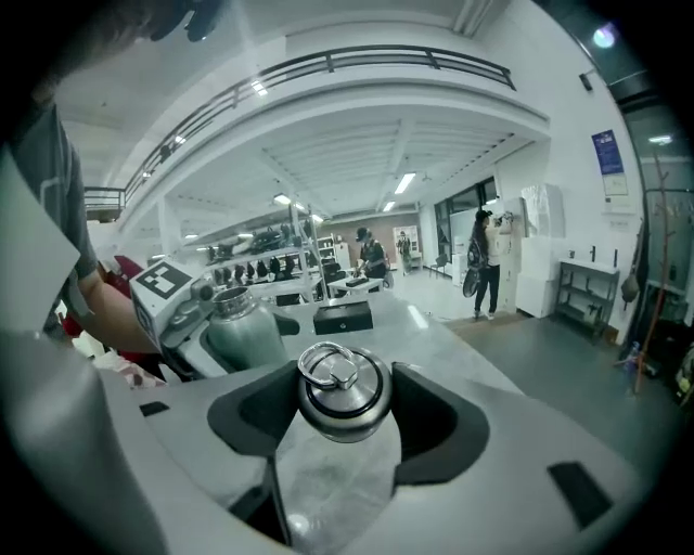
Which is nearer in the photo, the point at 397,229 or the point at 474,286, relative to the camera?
the point at 474,286

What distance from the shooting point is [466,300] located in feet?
9.607

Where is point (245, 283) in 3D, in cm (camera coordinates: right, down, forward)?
(-165.9, -2.2, 239.3)

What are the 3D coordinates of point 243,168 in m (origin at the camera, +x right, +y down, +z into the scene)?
(-1.677, -1.865, 2.025)

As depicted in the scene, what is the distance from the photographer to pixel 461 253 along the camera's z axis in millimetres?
3787

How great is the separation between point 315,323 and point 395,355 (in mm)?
352

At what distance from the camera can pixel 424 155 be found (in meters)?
2.458

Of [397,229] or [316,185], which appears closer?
[316,185]

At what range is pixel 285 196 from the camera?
9.595 ft

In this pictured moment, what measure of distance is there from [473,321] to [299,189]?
4118 millimetres

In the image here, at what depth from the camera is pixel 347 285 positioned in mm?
2543

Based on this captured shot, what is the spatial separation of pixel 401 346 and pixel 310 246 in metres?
1.753

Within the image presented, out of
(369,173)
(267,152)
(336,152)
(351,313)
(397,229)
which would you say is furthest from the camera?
(397,229)

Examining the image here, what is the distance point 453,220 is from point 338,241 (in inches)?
155.46

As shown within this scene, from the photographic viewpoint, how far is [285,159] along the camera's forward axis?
2156 mm

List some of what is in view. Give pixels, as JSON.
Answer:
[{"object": "lid", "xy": [344, 387]}]

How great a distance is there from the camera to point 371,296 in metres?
1.102

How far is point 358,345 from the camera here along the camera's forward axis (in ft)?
1.887
